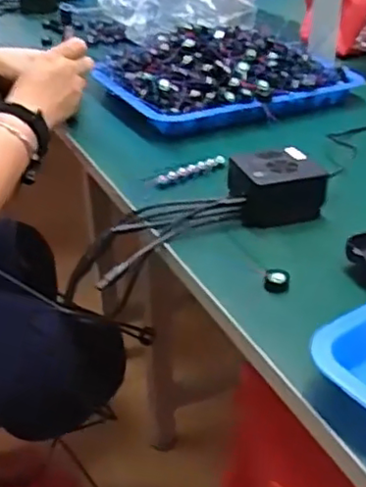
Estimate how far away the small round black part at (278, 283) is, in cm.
53.8
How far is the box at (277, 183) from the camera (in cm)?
64.8
